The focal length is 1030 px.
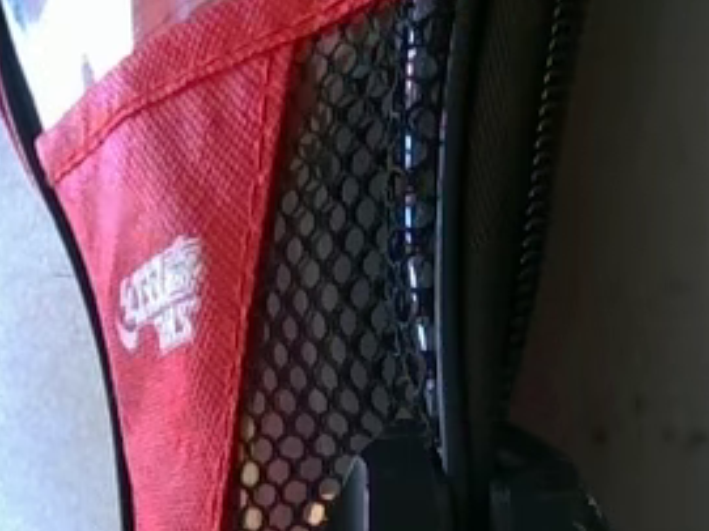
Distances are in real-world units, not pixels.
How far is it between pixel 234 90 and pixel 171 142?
1.5cm

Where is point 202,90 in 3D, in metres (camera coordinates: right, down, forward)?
(-0.022, -0.025, 0.157)

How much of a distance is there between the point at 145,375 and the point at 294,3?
0.062 meters

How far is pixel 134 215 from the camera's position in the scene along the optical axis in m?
0.168

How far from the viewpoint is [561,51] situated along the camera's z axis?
122mm

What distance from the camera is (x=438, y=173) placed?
4.66 inches

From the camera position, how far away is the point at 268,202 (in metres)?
0.146

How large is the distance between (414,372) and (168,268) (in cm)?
5.3

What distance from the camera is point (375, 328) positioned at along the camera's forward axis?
132 millimetres

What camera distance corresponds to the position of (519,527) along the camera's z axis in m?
0.097

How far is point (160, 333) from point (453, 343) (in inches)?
2.44

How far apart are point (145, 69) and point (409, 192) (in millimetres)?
63

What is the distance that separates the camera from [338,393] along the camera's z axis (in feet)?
0.444

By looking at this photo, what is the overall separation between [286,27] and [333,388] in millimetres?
51

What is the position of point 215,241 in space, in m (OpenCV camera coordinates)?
(-0.020, -0.003, 0.152)

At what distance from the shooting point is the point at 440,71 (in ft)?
0.396

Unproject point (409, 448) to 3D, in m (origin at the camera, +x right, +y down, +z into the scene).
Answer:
(0.006, 0.020, 0.111)

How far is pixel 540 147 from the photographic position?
0.401 feet
